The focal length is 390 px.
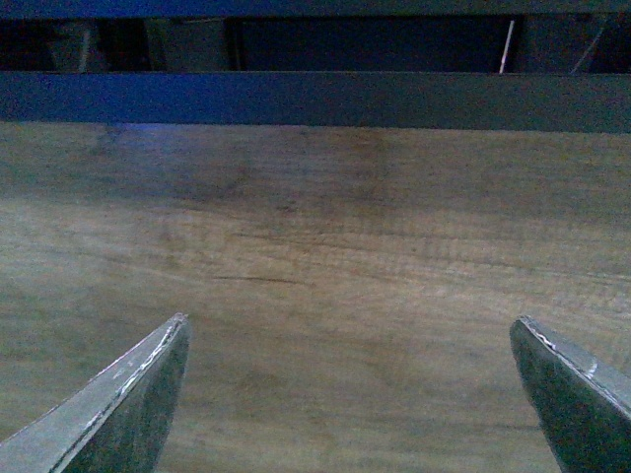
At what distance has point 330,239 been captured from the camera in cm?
27.9

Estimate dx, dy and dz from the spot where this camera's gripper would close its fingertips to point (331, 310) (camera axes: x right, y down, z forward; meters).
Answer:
(0.005, 0.032, 0.208)

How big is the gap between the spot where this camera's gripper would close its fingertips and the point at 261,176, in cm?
18.2

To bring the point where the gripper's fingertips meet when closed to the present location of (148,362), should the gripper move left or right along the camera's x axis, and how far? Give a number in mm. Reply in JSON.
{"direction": "left", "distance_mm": 42}

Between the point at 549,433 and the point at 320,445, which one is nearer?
the point at 549,433

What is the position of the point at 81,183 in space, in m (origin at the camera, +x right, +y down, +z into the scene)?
(-0.170, -0.042, 0.283)

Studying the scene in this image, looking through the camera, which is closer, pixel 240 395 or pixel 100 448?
pixel 100 448

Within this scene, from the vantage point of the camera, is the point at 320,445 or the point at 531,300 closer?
the point at 531,300

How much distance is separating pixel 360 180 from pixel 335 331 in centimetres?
12.9

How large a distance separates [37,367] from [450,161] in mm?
420

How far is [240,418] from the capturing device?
38.5cm

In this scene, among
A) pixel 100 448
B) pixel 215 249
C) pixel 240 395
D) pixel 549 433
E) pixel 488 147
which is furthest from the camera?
pixel 240 395

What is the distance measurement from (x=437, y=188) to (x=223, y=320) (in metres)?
0.199

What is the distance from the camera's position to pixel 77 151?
0.891ft

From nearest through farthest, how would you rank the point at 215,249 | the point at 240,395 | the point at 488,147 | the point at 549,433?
1. the point at 549,433
2. the point at 488,147
3. the point at 215,249
4. the point at 240,395

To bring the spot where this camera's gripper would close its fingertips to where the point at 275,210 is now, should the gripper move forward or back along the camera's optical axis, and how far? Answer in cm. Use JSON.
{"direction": "forward", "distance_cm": 17.3}

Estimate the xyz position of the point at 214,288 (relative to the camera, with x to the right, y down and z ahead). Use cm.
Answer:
(-8.0, 3.7, 31.2)

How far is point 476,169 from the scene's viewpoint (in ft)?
0.803

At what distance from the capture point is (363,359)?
328 millimetres

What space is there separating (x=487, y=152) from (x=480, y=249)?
0.068 m

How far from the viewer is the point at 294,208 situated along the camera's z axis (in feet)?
0.890

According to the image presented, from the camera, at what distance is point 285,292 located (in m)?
0.305

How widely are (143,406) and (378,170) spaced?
8.07 inches

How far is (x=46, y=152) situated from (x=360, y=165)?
0.722ft

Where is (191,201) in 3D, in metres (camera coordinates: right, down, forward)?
(-0.088, -0.028, 0.279)

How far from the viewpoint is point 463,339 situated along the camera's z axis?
305 mm

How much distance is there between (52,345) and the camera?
1.200 feet
